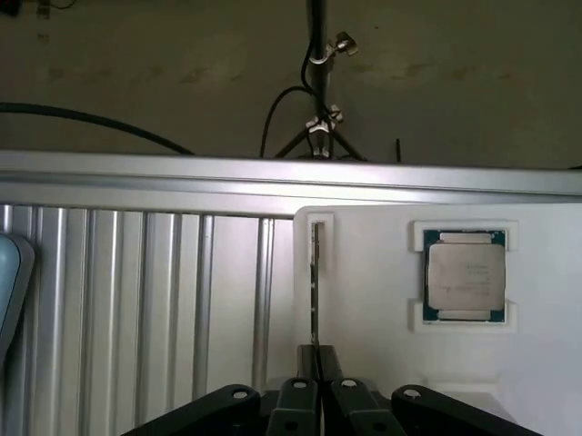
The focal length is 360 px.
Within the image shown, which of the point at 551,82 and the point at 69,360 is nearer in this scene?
the point at 69,360

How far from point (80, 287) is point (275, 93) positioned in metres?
0.980

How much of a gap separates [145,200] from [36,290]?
0.100 metres

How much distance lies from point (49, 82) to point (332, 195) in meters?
1.322

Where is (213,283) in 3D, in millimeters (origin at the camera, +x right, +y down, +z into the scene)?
(-51, 41, 236)

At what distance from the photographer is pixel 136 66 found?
1.150 metres

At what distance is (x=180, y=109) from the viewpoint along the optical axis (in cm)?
113.2

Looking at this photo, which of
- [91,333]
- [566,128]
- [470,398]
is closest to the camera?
[470,398]

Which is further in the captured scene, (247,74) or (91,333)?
(247,74)

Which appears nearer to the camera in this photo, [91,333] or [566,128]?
[91,333]

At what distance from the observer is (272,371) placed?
9.13 inches

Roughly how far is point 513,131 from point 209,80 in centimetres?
93.2

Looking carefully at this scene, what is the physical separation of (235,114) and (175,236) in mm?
948

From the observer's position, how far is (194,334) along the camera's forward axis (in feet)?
0.776

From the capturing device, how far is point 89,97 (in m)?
1.156

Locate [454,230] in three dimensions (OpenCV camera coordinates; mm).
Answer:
(98, 5, 212)

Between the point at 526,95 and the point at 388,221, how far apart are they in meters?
1.106

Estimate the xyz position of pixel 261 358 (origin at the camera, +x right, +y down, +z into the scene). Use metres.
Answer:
(-0.019, 0.089, 0.233)

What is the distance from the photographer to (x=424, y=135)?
1058 mm

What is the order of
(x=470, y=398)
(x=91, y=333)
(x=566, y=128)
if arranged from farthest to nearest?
1. (x=566, y=128)
2. (x=91, y=333)
3. (x=470, y=398)

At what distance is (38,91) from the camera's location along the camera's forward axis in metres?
1.167

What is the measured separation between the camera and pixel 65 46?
116.8 centimetres

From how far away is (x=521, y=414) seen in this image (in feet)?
0.695
